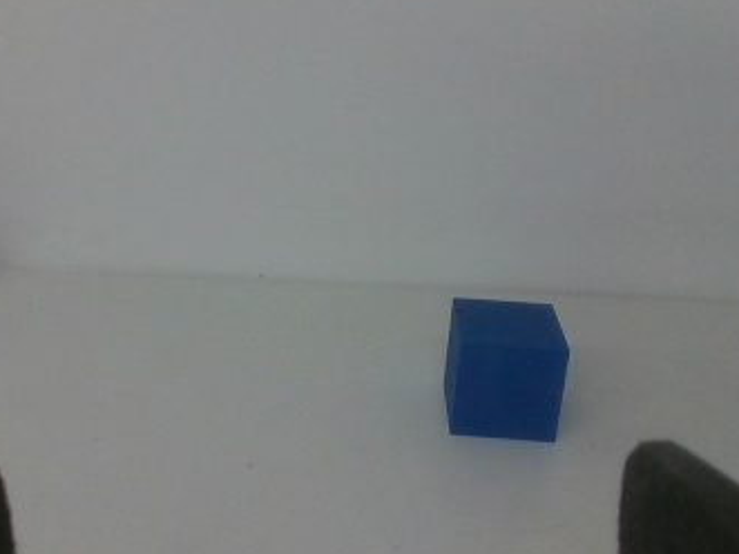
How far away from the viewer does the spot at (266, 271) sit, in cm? Approximately 66.3 centimetres
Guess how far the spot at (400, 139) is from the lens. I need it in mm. Approximately 626 millimetres
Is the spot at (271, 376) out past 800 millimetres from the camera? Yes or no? No
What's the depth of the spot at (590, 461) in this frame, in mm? Approximately 493 millimetres
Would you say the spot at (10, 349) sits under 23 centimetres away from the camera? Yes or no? No
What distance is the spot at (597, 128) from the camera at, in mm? Approximately 626 millimetres
